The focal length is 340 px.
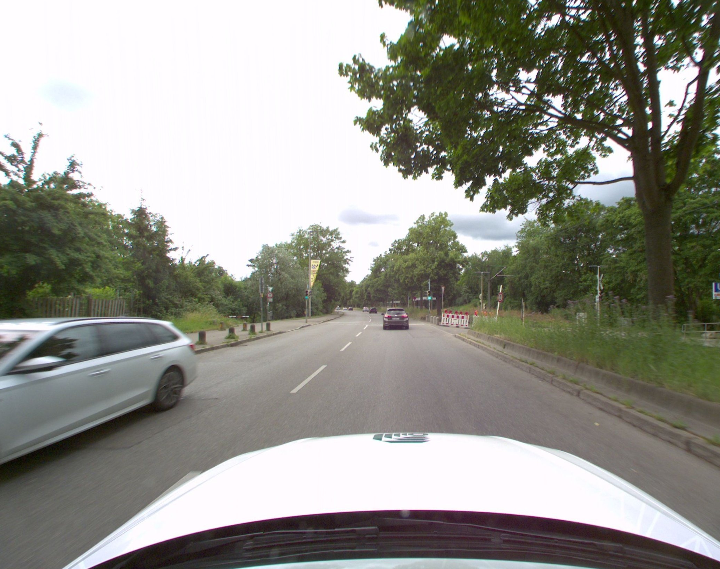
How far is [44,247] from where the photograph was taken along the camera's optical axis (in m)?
16.4

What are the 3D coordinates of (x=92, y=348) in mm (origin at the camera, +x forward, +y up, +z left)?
(4376, -762, 3151)

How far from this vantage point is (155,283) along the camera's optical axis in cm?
2627

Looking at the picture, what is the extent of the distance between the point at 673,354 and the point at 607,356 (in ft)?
3.24

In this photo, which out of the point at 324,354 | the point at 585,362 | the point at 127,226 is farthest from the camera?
the point at 127,226

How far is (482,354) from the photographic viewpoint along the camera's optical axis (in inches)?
404

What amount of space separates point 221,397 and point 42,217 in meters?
15.2

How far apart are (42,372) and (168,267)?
25.9 meters

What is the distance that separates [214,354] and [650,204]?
9.91m

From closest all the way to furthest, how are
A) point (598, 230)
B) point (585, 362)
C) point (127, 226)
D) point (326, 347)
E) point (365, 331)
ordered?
point (585, 362) < point (326, 347) < point (365, 331) < point (127, 226) < point (598, 230)

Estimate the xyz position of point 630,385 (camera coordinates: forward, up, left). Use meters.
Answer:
(4.54, -1.47, -4.02)

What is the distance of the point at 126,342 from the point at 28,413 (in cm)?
173

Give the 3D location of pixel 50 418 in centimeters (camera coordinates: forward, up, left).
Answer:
(369, -133, 308)

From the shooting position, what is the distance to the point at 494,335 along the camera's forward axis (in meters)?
12.2

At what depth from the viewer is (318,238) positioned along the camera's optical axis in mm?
62401

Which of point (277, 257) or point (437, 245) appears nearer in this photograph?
point (437, 245)

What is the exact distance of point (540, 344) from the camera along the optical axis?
7.93 meters

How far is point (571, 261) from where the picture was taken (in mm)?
34987

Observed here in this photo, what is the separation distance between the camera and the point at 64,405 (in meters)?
3.86

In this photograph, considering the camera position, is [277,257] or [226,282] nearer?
[226,282]

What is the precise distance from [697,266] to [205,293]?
43.6 m

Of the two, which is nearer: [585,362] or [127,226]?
[585,362]

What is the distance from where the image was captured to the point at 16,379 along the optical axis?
361cm
